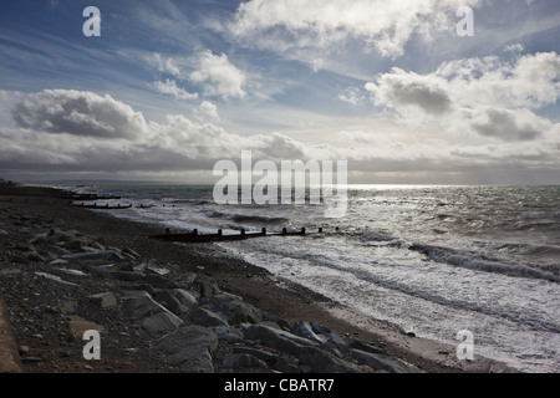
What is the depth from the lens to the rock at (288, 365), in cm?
486.5
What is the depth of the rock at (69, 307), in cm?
593.8
